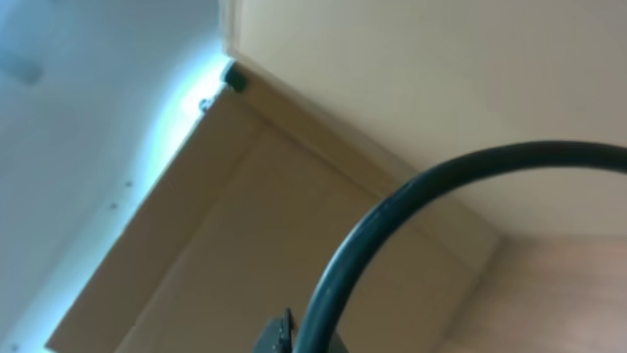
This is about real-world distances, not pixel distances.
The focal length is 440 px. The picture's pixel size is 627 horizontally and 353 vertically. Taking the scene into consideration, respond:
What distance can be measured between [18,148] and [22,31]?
59.6 centimetres

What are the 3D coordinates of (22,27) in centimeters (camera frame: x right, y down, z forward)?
(-148.5, -76.0, 216.9)

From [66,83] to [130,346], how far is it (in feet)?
5.825

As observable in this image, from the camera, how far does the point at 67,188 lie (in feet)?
7.315

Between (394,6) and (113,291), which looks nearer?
(394,6)

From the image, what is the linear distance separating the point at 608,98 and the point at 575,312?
1.361 feet

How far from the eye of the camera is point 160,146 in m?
2.294

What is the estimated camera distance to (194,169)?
981 mm

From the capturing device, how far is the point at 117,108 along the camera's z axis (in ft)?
7.437

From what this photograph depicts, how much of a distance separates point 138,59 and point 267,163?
5.334 feet

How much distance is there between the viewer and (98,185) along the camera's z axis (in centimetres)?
225.2

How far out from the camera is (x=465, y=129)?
69.8 centimetres

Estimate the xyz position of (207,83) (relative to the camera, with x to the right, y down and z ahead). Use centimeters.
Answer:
(-56.9, -49.5, 232.1)

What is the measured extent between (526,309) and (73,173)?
219.5 centimetres

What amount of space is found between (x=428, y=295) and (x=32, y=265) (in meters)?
2.097

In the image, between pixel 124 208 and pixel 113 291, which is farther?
pixel 124 208

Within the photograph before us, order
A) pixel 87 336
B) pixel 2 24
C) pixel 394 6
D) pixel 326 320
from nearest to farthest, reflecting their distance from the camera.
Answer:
pixel 326 320, pixel 394 6, pixel 87 336, pixel 2 24

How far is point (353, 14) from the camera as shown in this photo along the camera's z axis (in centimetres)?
59.1

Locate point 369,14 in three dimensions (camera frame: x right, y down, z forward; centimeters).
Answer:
(7.3, -21.1, 56.9)

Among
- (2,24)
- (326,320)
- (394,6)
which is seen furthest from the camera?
(2,24)

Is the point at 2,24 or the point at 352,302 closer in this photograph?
the point at 352,302

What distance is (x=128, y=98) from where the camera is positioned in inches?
89.50

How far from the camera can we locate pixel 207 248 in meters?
0.977
